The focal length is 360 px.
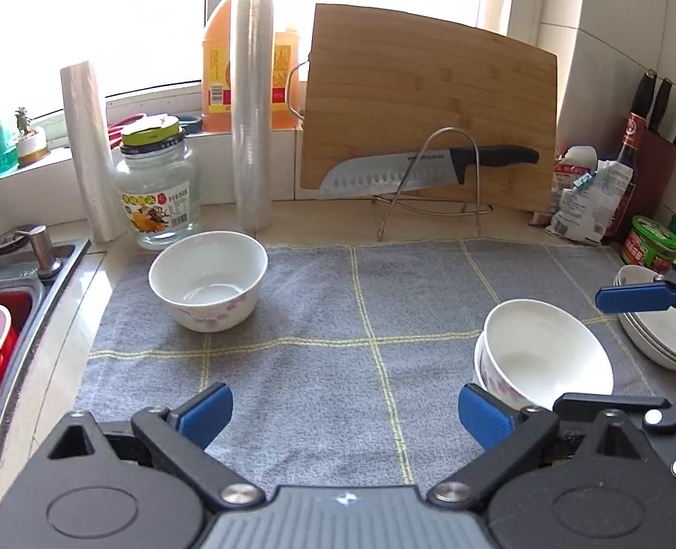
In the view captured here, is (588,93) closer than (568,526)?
No

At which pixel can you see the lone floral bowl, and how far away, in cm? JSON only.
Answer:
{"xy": [208, 280], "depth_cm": 34.7}

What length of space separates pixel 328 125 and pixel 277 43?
136 mm

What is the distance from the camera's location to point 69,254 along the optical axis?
0.39 m

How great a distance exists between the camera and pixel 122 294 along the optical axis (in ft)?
1.12

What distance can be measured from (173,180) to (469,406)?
37.9 cm

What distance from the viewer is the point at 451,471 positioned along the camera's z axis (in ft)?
0.73

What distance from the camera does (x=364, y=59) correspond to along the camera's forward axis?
1.278 ft

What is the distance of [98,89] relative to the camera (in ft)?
1.07

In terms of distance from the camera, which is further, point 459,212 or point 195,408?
point 459,212

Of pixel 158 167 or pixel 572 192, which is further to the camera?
pixel 572 192

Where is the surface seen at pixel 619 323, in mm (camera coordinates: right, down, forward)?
(355, 55, 354)

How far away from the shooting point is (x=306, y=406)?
25.7 centimetres

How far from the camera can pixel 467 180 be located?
435 mm

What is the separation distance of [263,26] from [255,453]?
394 mm

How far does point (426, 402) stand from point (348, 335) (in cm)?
9.2

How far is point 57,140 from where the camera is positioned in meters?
0.47

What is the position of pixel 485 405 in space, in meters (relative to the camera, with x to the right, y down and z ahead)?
(0.050, 0.044, 0.110)
